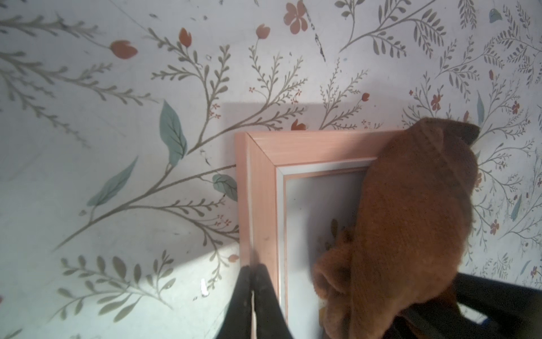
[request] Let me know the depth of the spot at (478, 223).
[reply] 0.214 m
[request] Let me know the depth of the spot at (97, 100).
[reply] 0.081 m
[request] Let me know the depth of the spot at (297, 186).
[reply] 0.113 m
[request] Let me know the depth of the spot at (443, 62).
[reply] 0.165 m
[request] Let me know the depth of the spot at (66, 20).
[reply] 0.075 m
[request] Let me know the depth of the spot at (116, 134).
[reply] 0.085 m
